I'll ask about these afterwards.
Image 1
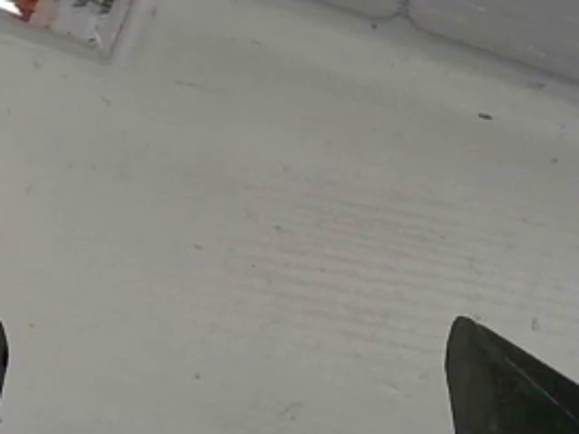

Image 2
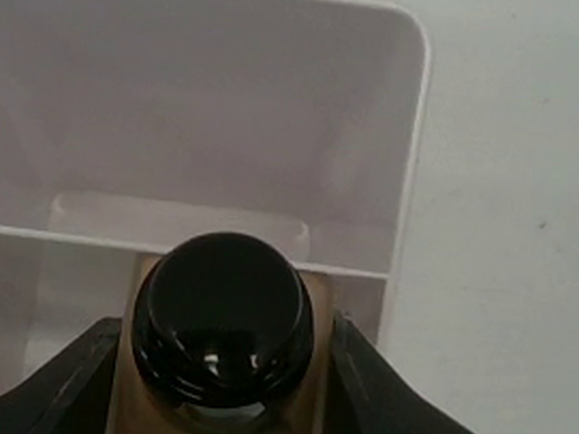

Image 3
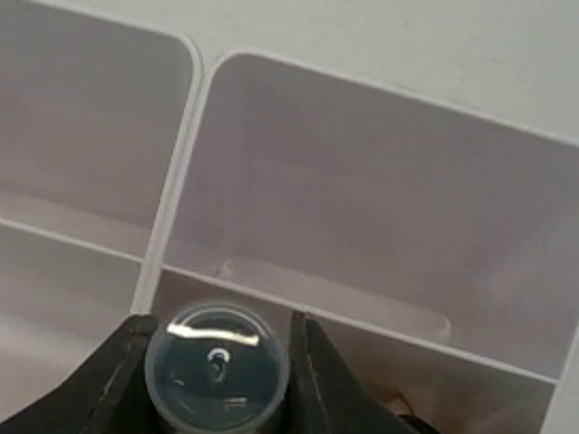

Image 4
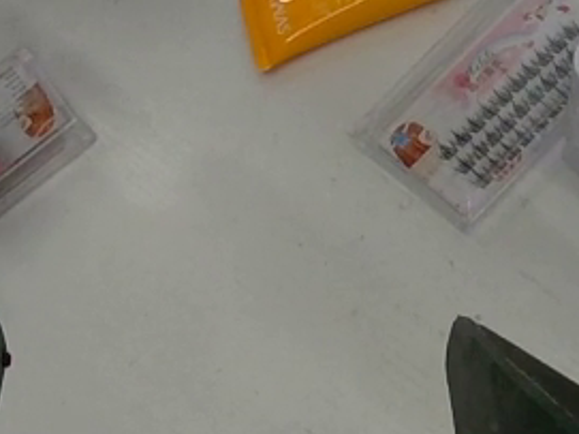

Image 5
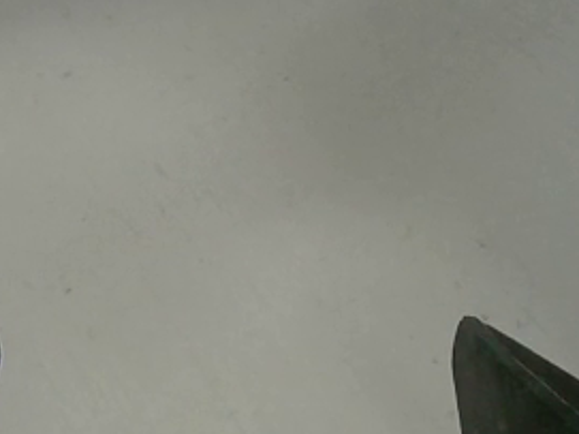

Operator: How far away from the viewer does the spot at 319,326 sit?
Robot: 37.4 cm.
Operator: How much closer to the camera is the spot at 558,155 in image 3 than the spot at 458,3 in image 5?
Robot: 25.3 cm.
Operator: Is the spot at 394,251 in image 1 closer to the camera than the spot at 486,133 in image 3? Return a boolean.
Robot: False
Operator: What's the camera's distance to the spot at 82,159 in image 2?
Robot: 24.6 cm.
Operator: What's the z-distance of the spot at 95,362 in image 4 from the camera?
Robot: 35.0 cm.
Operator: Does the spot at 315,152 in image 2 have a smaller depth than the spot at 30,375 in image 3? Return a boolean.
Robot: True
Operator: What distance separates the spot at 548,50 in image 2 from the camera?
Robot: 31.4 cm.
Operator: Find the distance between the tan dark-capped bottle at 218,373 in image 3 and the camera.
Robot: 11.9 cm.
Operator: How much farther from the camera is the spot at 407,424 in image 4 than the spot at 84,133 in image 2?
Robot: 9.0 cm.
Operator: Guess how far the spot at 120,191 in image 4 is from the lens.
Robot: 37.7 cm.
